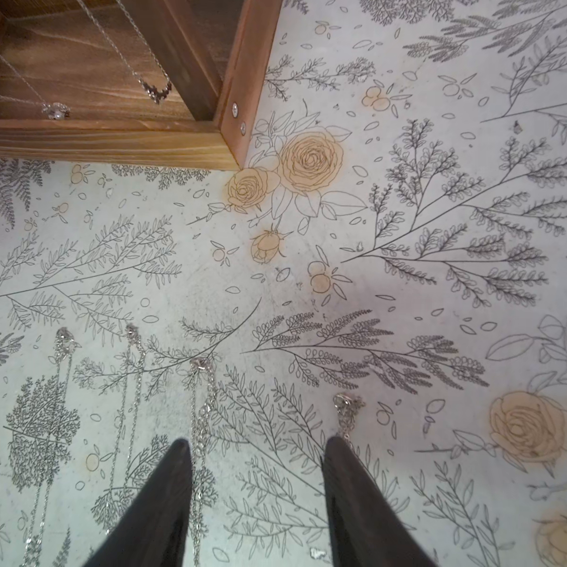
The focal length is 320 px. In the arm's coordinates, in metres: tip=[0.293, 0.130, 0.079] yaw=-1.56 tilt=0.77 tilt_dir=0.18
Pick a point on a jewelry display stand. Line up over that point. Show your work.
Jewelry display stand: pixel (35, 28)
Spot straight below the gripper: (278, 431)
Offset right in the image ≈ -0.223 m
Offset up in the image ≈ 0.314 m
Image right, in the arm's axes = (cos(yaw), sin(yaw)) = (cos(-1.56), sin(-1.56)) = (0.011, -1.000)
Image up, in the arm's axes = (-sin(yaw), cos(yaw)) = (1.000, 0.011)
Move = offset right × image right + offset up × image up = -0.223 × (0.011, -1.000) + 0.314 × (1.000, 0.011) = (0.312, 0.226) m
New position = tip + move = (0.293, 0.130) + (0.312, 0.226) = (0.605, 0.356) m
Length of the move = √(0.312² + 0.226²) = 0.385 m
Lined up before the move (within 0.02 m)? 0.385 ≥ 0.02, so no
